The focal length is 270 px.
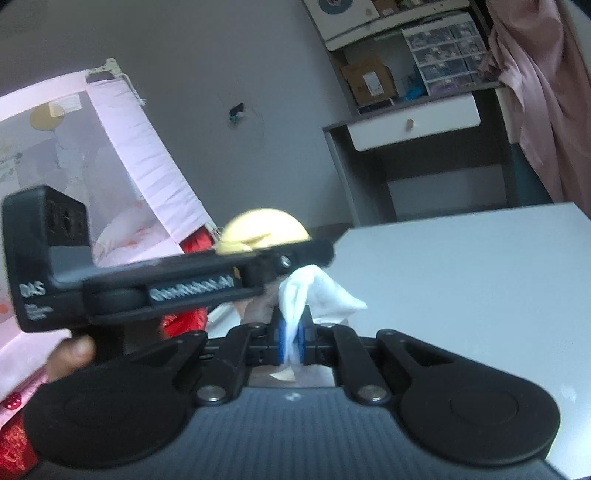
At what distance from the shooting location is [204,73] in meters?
1.92

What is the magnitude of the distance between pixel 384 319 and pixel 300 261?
12.7 cm

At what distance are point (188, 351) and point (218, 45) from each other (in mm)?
2429

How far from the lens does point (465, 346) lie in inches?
6.59

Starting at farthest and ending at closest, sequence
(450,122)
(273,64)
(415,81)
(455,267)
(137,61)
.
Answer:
(137,61), (273,64), (415,81), (450,122), (455,267)

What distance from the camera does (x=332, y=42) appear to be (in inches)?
48.29

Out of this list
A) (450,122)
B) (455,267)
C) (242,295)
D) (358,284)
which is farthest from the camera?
(450,122)

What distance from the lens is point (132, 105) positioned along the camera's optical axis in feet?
2.04

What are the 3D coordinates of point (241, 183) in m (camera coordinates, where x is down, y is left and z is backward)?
(-0.561, 0.479, -2.303)

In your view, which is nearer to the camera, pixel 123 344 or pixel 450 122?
pixel 123 344

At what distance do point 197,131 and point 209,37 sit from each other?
89.5 cm

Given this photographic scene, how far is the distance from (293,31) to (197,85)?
3.366 ft

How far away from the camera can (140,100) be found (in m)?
0.65

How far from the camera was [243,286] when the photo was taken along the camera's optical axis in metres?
0.13

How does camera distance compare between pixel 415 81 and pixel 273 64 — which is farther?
pixel 273 64

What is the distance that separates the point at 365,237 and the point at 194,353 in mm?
431

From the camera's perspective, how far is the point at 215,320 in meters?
0.73

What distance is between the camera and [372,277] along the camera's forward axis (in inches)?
12.96

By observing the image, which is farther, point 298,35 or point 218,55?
point 218,55

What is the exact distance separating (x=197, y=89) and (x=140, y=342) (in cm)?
250.8

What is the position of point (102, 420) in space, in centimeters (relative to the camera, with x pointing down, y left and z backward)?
(3.7, 4.2, -3.9)

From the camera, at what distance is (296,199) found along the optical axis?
6.916 feet

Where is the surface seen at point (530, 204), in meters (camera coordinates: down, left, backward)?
(-0.175, -0.935, -0.789)
